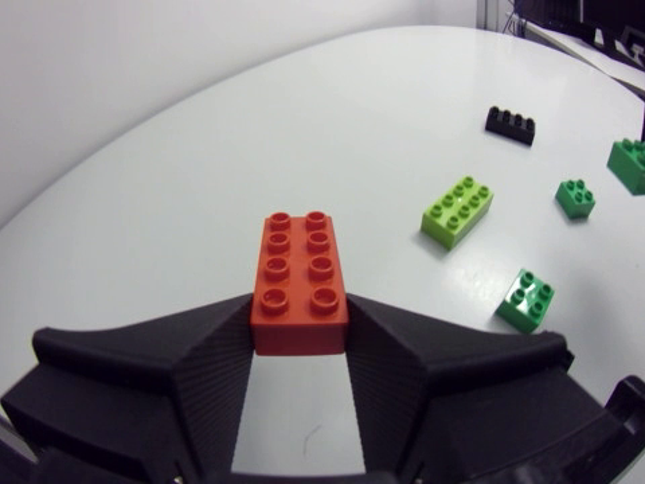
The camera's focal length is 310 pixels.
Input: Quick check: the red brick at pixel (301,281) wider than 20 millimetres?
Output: yep
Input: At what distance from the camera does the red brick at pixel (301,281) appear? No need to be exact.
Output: around 11 centimetres
